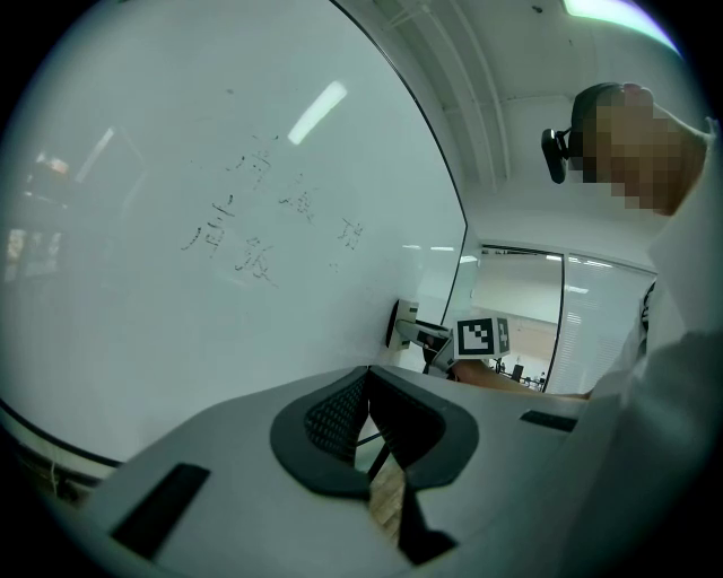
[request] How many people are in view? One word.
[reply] One
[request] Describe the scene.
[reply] A large whiteboard with some dark handwritten characters fills the left side of a fisheye view. On the right, a person in a white top, with a blurred face and a dark device on their head, reaches toward the board. A gripper's dark jaws are at the bottom, and a cube with a black-and-white marker pattern is near the person's arm.
[request] Give me the depth of the spot at 315,241. Report lengths in m.
[reply] 0.210
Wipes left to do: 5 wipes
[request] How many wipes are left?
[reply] 5 wipes left
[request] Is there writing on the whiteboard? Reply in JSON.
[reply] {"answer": "yes"}
[request] Range to the eraser near 404,309 in m?
[reply] 0.343
